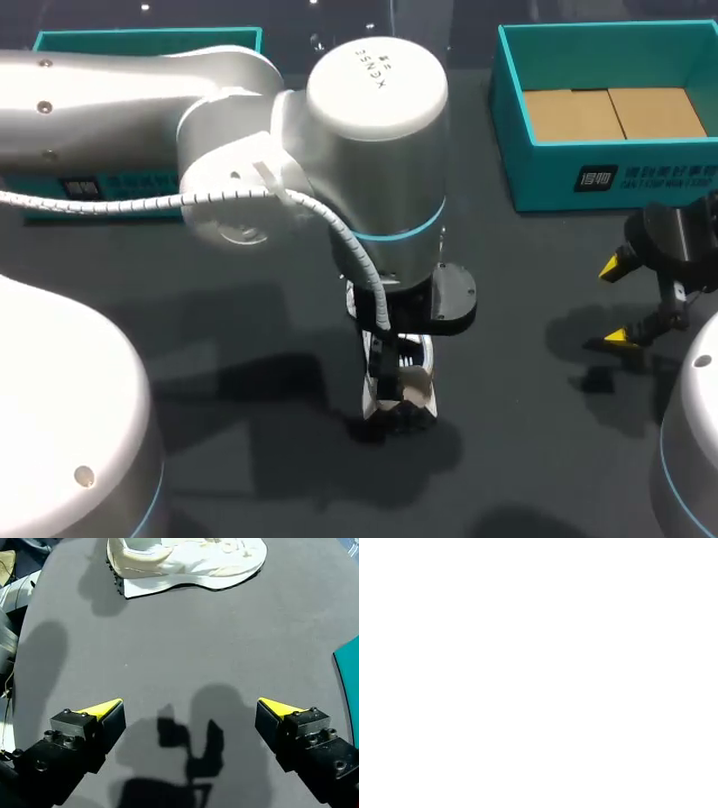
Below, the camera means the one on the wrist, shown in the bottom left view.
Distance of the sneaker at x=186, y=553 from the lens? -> Estimated at 22.3 cm.
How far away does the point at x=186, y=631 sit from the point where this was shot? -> It's roughly 27.4 cm from the lens.
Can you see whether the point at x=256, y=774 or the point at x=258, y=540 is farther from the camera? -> Probably the point at x=258, y=540.
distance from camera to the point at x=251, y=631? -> Its depth is about 27.0 cm.
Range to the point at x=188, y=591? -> Maybe 29.2 cm.
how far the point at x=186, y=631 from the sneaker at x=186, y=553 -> I get 11.8 cm.
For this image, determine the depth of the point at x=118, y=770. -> The depth is 22.5 cm.
